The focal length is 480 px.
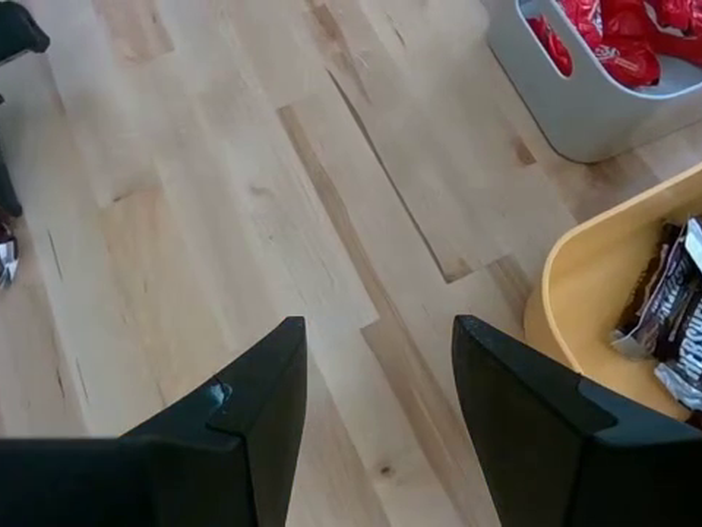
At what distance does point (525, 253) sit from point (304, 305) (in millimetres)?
133

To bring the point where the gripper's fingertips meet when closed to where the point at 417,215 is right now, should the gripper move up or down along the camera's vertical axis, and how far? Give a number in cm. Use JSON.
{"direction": "up", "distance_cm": 4.7}

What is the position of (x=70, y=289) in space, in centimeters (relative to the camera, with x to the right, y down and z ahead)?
(-17.3, 1.6, 29.0)

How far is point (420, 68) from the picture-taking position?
0.319 m

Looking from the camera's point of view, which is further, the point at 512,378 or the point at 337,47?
the point at 337,47

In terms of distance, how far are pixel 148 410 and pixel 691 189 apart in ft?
1.018

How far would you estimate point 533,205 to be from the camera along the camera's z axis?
289 millimetres

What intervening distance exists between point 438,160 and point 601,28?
0.420 feet

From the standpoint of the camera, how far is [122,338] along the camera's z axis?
11.03 inches

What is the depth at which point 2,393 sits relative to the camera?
0.902 ft

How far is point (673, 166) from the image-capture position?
291mm

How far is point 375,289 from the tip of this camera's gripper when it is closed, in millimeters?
171

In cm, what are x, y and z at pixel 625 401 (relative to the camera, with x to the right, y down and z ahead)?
(3.9, 2.0, 6.8)

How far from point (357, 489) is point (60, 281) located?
21.6 centimetres

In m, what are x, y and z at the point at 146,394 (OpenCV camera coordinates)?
(-0.117, 0.075, 0.271)

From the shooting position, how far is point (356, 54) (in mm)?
324

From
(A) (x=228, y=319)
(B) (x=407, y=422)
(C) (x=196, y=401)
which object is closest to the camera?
(C) (x=196, y=401)

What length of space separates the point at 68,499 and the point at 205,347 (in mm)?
250

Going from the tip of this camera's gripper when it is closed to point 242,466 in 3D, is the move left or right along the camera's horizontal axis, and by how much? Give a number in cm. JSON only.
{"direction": "left", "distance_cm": 2.3}

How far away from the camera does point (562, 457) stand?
6.5 cm

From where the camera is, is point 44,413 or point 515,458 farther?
point 44,413

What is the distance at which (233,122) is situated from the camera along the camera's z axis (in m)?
0.315

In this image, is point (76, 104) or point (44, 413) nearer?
point (44, 413)

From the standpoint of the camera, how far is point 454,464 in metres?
0.253

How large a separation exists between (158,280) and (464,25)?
10.39 inches

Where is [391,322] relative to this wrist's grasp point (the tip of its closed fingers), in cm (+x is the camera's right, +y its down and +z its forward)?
(1.3, 1.6, 16.5)

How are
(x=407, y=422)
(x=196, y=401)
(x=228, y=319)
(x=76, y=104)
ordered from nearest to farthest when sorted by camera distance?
(x=196, y=401), (x=407, y=422), (x=228, y=319), (x=76, y=104)
